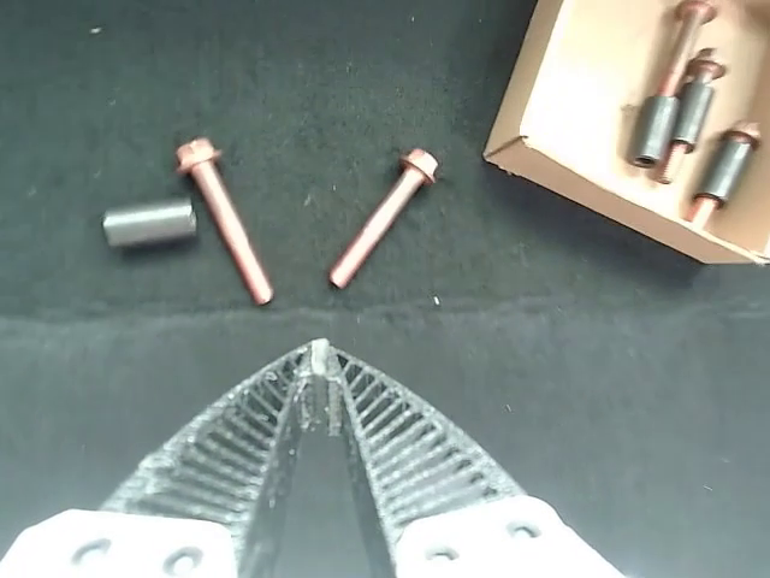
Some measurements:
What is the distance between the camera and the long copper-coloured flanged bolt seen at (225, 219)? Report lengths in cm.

22 cm

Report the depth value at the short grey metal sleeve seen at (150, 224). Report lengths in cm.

22 cm

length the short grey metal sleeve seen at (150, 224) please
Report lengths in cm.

4 cm

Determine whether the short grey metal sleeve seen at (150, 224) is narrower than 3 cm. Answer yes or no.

Yes

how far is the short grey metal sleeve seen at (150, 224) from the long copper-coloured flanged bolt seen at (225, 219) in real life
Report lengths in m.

0.03 m

